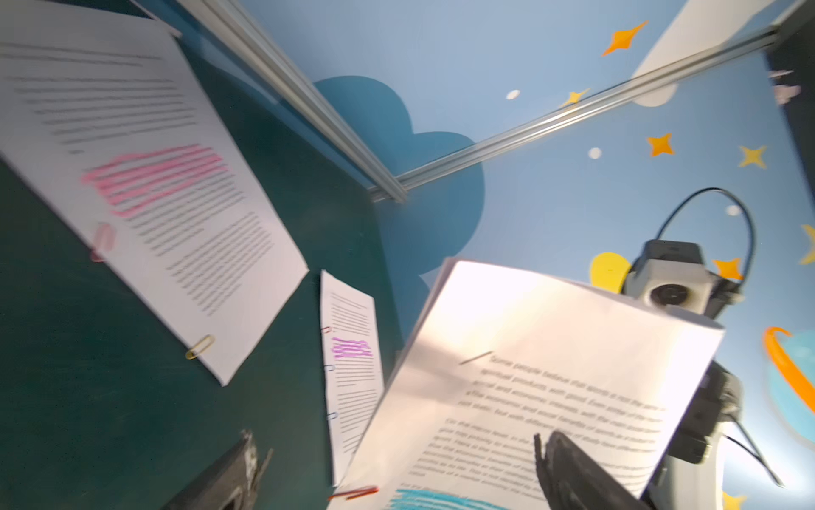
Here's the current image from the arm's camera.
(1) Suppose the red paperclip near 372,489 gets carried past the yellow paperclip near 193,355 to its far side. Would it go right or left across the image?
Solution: left
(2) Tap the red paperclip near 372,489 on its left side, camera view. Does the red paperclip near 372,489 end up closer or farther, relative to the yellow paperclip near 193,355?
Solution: farther
